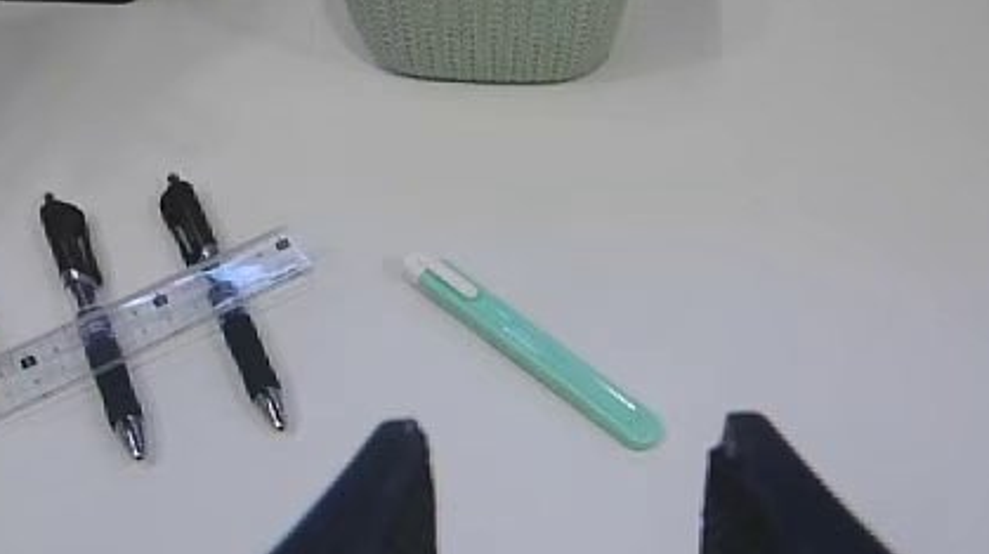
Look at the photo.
How far must the jaws travel forward to reach the level of the mint-green pen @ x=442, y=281 in centimeters? Answer in JSON.
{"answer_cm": 31.2}
what's the side-to-side gap from the fingers to the mint-green pen
Give it in centimeters. Answer in JSON. Use signs: + is right.
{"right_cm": -4.3}
